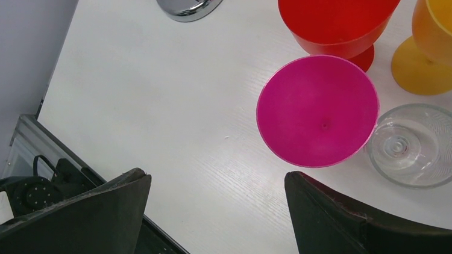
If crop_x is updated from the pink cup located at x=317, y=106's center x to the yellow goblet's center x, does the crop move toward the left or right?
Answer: right
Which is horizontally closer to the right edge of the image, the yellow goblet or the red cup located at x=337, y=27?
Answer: the yellow goblet
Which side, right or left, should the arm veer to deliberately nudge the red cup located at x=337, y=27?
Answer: right
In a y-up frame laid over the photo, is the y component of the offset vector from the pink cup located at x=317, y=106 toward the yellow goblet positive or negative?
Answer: positive
